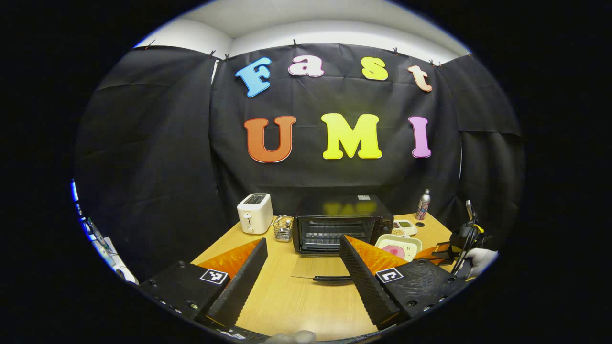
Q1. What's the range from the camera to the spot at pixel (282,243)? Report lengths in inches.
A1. It's about 24.2 in away.

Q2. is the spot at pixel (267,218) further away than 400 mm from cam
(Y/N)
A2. Y

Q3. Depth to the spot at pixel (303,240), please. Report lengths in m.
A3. I'd say 0.560 m.

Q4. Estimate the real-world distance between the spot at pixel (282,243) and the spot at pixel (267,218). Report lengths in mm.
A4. Estimated: 181 mm.

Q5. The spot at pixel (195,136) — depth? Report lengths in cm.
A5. About 71.7 cm.

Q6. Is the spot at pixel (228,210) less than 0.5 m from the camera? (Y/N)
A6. N

